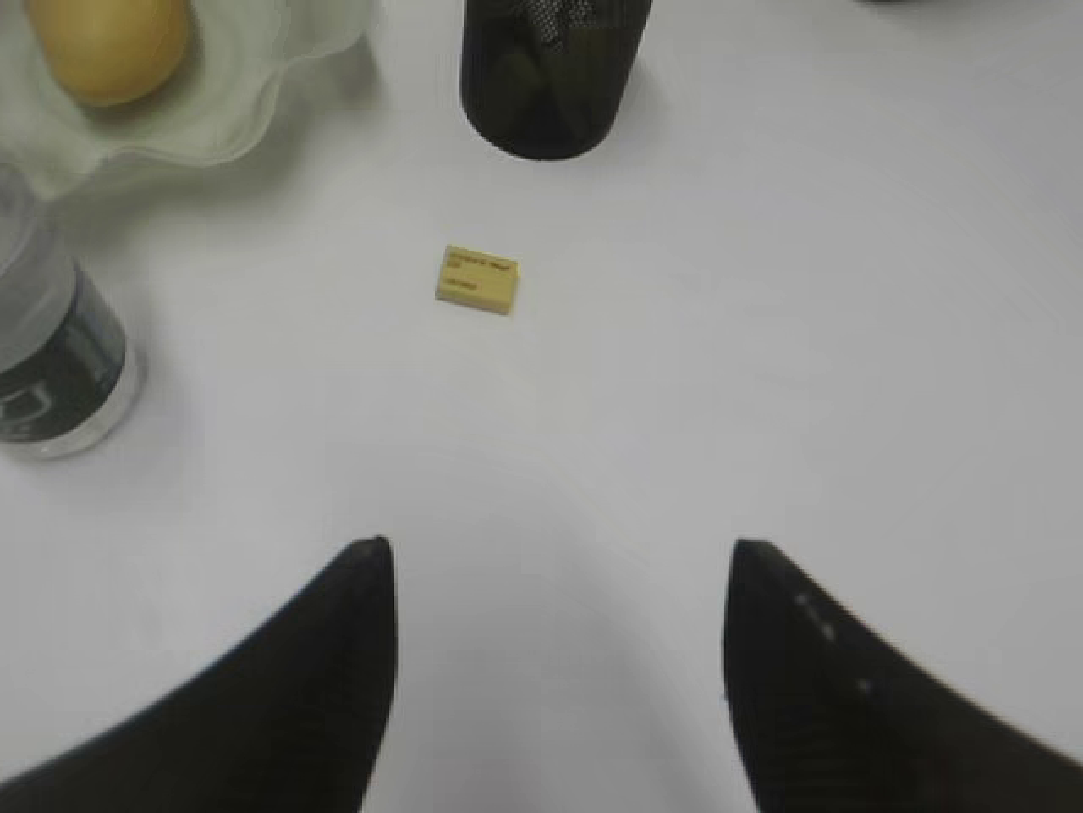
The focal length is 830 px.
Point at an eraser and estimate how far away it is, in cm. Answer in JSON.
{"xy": [478, 280], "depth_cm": 34.3}
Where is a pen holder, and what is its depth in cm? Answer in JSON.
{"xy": [550, 70], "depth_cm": 33.9}
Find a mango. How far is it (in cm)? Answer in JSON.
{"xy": [107, 41], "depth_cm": 32.6}
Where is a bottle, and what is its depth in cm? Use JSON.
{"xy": [51, 356], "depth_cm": 25.2}
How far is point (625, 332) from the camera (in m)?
0.356
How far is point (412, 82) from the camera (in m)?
0.391
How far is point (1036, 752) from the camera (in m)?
0.069
